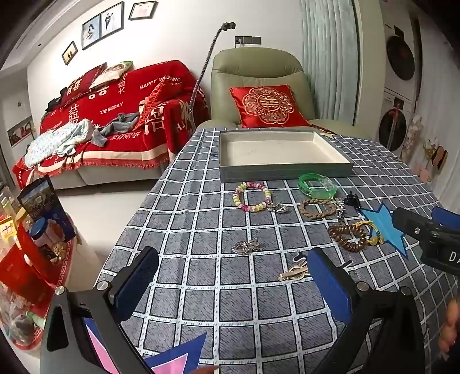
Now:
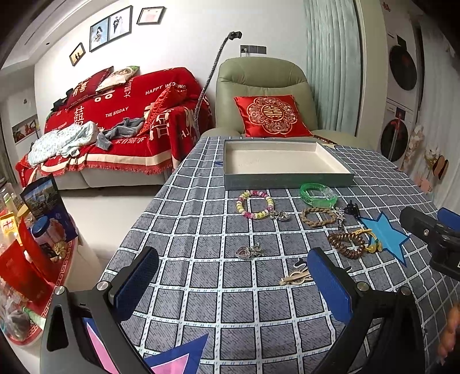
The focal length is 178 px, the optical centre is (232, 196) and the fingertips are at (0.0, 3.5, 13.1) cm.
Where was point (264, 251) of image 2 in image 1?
[262, 245]
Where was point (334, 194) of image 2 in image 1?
[334, 185]
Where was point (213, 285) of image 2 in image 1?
[210, 282]
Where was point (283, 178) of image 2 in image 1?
[280, 169]
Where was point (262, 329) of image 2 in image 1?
[262, 327]
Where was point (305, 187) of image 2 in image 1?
[303, 177]
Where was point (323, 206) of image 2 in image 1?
[323, 197]
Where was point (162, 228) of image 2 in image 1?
[157, 224]
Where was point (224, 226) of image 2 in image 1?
[220, 220]
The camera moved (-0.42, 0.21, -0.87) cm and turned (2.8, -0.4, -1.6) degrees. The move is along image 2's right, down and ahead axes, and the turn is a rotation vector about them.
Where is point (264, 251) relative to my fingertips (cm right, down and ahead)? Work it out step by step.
Same point in image 1: (262, 245)
Lens distortion: small
Corrected for the turn = (262, 245) rotated by (-2.8, 0.4, 1.6) degrees = (262, 255)
Parallax in y = 255 - 251 = 4 px, too small to triangulate
Depth: about 22.5 cm
Right of the camera: about 4.3 cm
Down from the camera: about 7.2 cm
From the fingertips = (right, down, depth) - fingertips = (4.3, 7.2, 22.5) - (0.0, 3.5, 13.1) = (4.3, 3.7, 9.4) cm
Would closing now pinch that exact spot? no
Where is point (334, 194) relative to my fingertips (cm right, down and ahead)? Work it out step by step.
Same point in image 1: (334, 185)
Lens distortion: too large to triangulate
Depth: about 29.3 cm
Right of the camera: about 19.2 cm
Down from the camera: about -0.3 cm
From the fingertips = (right, down, depth) - fingertips = (19.2, -0.3, 29.3) - (0.0, 3.5, 13.1) = (19.2, -3.8, 16.2) cm
Would closing now pinch that exact spot? no
